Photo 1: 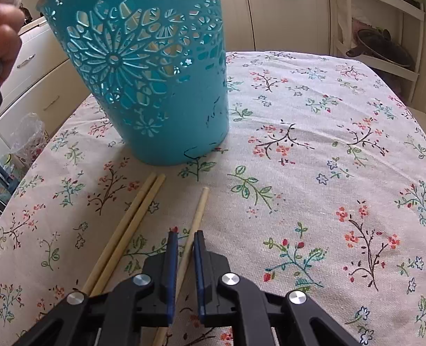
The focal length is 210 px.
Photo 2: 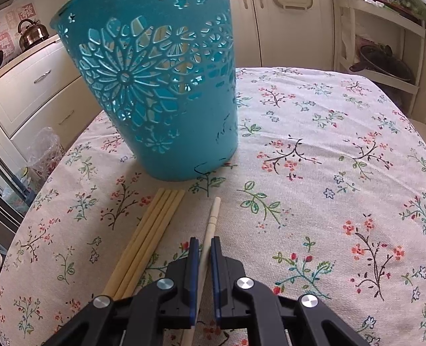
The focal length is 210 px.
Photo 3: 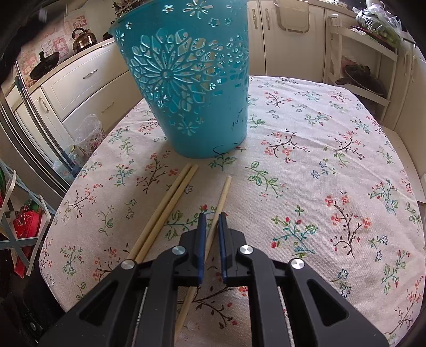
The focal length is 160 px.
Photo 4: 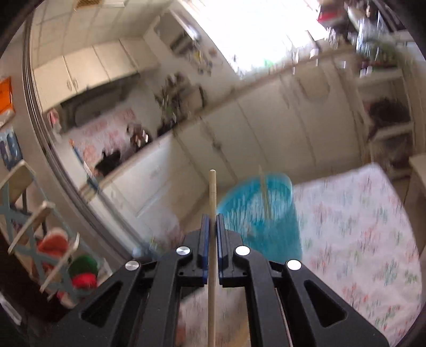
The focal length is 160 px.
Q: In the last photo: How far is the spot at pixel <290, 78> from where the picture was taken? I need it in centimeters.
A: Maybe 76.6 centimeters.
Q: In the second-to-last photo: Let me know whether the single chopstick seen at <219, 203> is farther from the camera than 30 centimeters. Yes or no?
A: No
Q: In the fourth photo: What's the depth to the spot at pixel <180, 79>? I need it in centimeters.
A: Estimated at 163.3 centimeters.
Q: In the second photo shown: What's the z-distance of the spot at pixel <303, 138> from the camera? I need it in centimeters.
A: Roughly 18.4 centimeters from the viewpoint.
